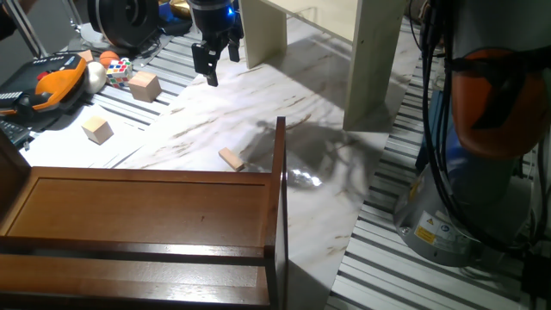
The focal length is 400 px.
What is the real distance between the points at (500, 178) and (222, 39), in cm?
55.0
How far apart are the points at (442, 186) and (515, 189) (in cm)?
11.8
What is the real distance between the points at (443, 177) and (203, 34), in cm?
50.3
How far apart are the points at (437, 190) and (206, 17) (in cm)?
51.2
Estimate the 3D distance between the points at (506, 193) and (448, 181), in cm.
9.4
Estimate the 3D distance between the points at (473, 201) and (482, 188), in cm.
2.6
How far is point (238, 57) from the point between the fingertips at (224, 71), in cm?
4.6
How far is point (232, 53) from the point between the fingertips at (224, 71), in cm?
4.7
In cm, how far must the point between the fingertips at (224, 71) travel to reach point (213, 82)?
5.4
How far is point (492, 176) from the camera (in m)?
0.652
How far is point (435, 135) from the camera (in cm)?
72.4
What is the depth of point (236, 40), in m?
0.814
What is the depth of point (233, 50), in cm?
84.7
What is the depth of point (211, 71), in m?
0.778
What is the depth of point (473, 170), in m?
0.660
